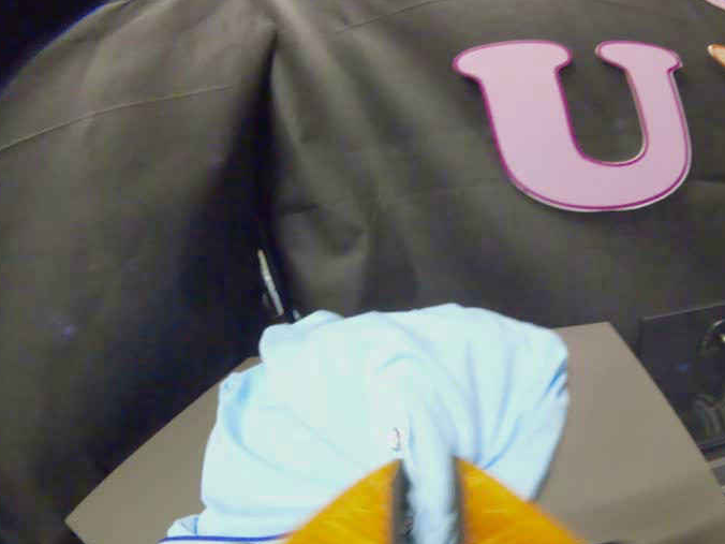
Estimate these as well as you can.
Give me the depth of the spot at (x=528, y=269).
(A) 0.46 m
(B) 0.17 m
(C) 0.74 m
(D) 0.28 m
(A) 0.46 m
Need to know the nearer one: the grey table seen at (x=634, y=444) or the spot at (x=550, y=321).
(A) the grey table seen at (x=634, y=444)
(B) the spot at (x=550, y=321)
(A) the grey table seen at (x=634, y=444)
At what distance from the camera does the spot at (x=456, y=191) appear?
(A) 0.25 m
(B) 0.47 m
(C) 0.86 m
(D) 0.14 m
(B) 0.47 m
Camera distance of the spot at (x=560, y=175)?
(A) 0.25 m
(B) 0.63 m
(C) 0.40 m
(C) 0.40 m
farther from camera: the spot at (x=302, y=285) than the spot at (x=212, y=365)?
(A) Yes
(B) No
(A) Yes
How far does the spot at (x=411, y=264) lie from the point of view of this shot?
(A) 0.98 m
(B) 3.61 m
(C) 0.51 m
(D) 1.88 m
(C) 0.51 m
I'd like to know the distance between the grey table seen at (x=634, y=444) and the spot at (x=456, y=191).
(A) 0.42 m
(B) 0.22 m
(A) 0.42 m
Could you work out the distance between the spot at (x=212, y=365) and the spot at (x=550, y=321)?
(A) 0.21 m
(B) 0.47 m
(B) 0.47 m
